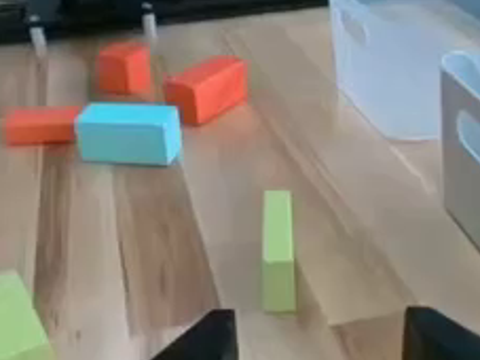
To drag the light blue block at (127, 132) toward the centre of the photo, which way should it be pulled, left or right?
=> Right
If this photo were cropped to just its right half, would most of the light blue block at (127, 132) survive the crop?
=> No
